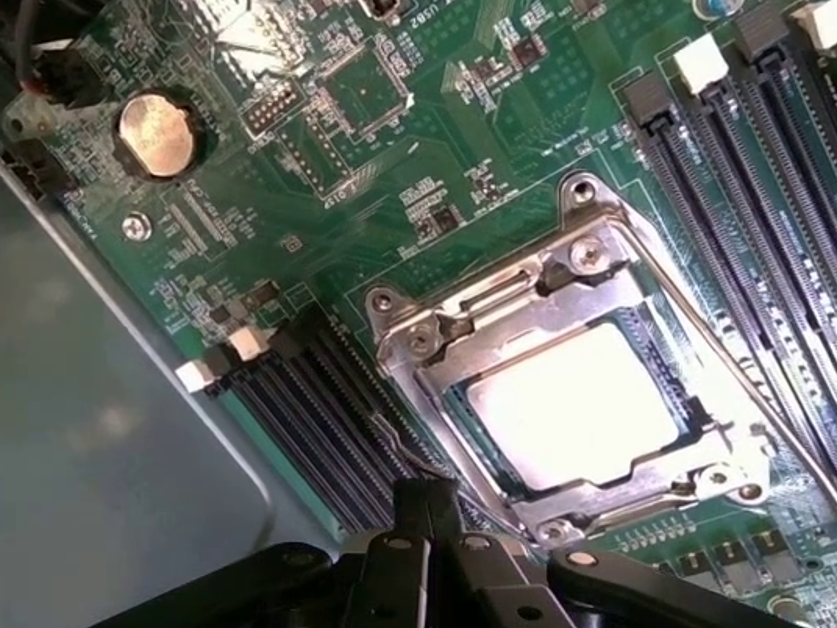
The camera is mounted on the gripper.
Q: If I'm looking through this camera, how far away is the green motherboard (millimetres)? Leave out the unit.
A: 141
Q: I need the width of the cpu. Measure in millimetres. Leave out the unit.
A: 42
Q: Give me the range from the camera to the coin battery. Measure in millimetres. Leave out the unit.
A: 151
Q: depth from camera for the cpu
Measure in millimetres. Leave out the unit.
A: 154
